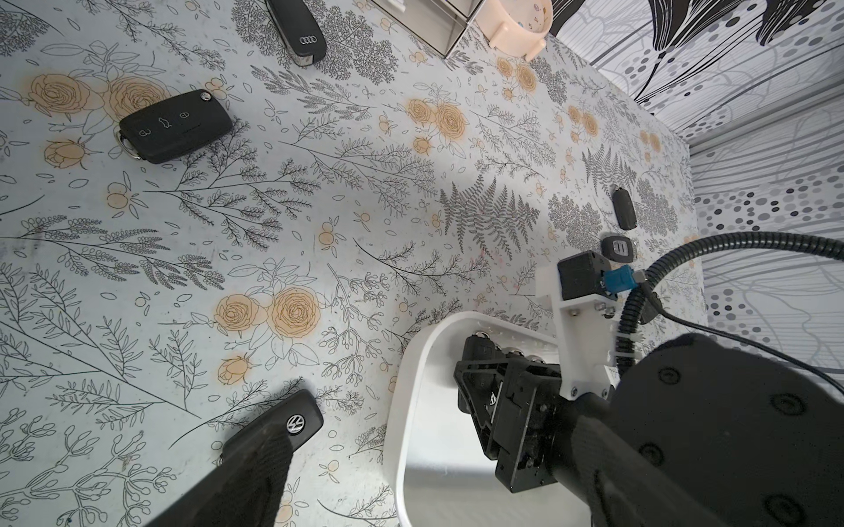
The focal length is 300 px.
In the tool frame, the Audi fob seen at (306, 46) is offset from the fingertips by 10.8 cm left, 13.2 cm up and 25.8 cm forward.
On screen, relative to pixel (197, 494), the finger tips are higher.
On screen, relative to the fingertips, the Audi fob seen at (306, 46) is higher.
